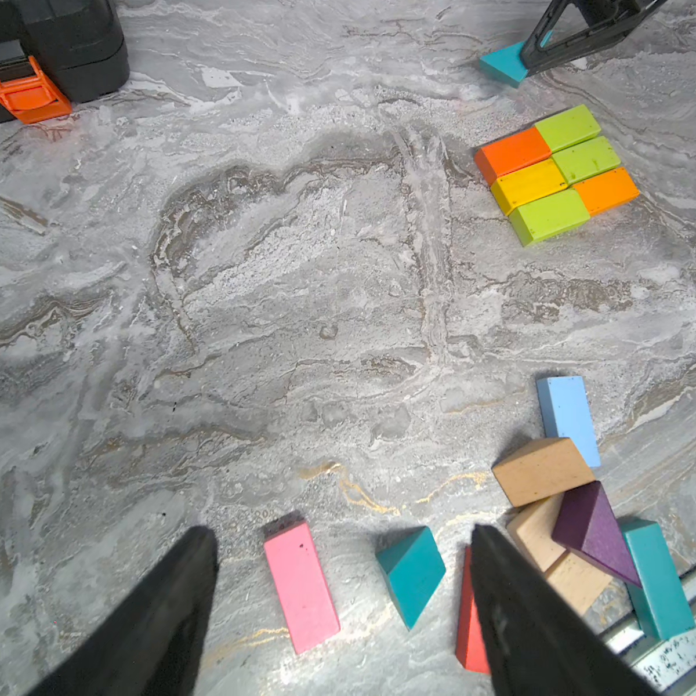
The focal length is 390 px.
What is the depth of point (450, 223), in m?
0.329
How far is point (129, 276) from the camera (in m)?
0.287
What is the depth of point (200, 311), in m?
0.286
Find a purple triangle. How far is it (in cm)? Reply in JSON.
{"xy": [587, 530], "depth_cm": 23.3}
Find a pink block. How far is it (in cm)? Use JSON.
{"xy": [290, 549], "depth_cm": 24.0}
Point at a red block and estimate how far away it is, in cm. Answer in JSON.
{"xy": [471, 660], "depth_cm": 23.7}
